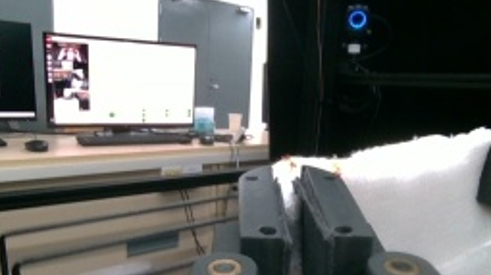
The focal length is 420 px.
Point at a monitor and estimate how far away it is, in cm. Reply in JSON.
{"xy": [118, 81], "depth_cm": 168.3}
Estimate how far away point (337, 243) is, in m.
0.067
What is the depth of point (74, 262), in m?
1.408
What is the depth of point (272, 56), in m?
1.394
